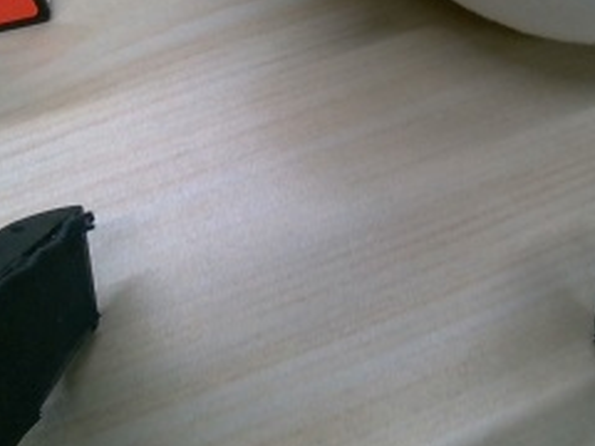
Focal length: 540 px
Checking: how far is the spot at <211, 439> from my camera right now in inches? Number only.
3.5
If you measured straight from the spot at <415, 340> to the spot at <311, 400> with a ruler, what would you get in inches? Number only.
0.8
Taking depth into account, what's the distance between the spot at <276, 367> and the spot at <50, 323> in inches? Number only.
1.5
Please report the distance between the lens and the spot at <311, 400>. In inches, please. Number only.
3.6
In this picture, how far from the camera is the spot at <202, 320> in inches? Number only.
3.9
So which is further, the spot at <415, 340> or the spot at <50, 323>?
spot at <415, 340>
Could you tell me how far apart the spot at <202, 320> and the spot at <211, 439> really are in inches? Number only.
0.8
